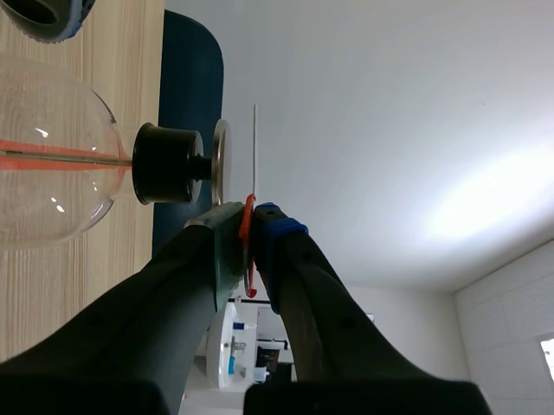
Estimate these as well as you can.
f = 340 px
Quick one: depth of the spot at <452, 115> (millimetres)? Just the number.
1143

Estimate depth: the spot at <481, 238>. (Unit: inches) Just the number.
72.8

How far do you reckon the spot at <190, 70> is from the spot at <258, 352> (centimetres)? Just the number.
239.2

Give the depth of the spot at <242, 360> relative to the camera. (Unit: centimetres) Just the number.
237.5

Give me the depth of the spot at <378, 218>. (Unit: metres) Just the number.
1.730

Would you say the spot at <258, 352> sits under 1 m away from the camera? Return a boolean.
False

